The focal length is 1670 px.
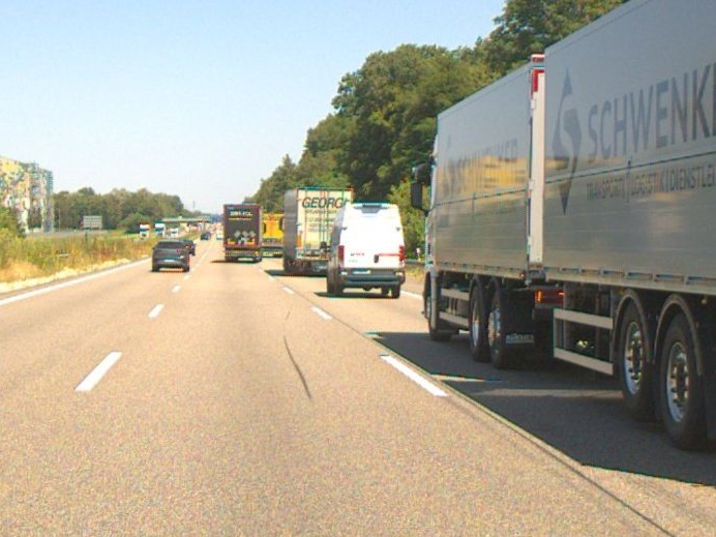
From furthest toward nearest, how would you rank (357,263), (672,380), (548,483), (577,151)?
(357,263)
(577,151)
(672,380)
(548,483)

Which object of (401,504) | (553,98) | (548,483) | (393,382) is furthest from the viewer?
(393,382)

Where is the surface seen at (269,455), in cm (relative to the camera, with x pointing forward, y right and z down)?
(1215, -64, 130)

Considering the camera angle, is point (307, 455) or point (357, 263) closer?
point (307, 455)

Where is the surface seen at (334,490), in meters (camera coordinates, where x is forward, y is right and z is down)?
(10.47, -0.15, 1.33)

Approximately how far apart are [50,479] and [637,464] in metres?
4.19

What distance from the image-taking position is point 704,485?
11010 millimetres

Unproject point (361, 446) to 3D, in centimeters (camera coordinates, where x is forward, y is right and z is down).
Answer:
(1282, 3, 129)

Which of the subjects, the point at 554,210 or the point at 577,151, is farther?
the point at 554,210

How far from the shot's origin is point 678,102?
13007 millimetres

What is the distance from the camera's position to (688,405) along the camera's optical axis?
13.2m

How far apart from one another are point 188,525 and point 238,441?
3732mm

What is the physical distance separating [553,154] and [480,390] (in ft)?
8.26

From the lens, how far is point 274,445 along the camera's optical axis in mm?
12835

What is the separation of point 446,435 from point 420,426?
0.62 meters

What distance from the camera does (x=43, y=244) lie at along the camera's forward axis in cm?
7415

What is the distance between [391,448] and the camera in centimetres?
1275

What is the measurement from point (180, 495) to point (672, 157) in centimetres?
516

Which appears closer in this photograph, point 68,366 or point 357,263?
point 68,366

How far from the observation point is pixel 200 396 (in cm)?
1677

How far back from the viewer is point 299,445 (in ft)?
42.5

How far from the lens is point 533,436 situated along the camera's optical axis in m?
13.7

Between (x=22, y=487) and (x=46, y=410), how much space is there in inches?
187
